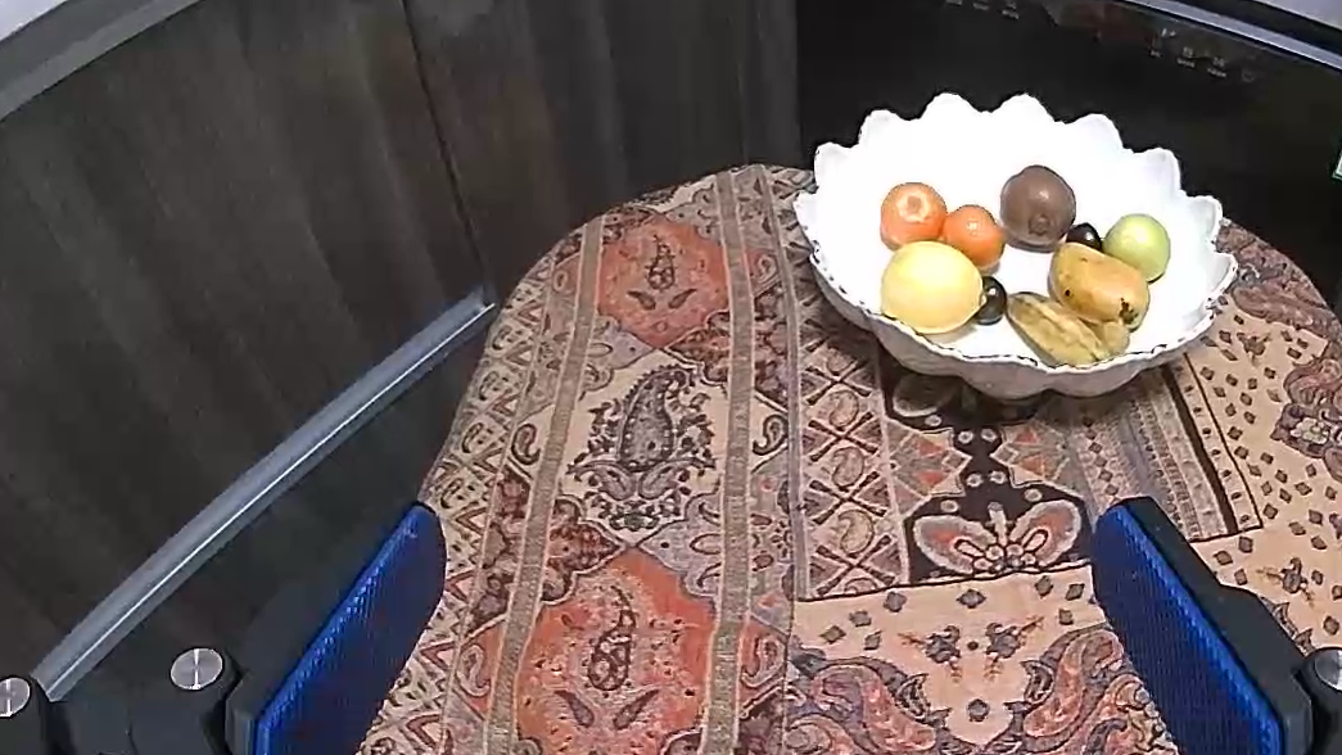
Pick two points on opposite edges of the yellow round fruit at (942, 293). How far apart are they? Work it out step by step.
True size ~ 6.0 cm
Edge pixels: (888, 262), (975, 312)
Size in the image = sqrt((975 - 888)**2 + (312 - 262)**2) = 100 px
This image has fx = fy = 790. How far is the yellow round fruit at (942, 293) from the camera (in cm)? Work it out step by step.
Distance = focal length * true size / size in the image = 790 * 6.0 / 100 = 47.4 cm
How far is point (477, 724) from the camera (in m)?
0.304
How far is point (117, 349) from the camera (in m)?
0.361
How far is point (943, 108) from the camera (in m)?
0.588
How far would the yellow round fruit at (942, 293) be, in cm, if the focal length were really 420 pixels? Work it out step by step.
Distance = focal length * true size / size in the image = 420 * 6.0 / 100 = 25.2 cm
